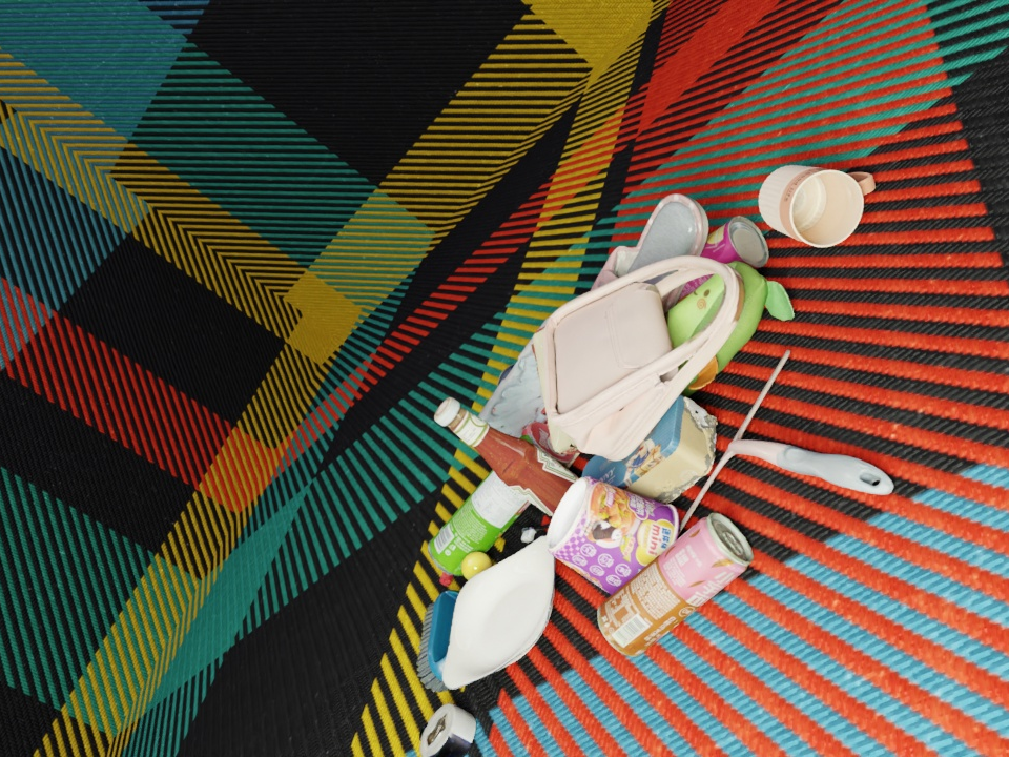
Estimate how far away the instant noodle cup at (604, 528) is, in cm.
94.7
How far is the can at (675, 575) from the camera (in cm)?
85.9
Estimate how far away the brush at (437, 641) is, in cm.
117.5
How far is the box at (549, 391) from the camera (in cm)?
121.3
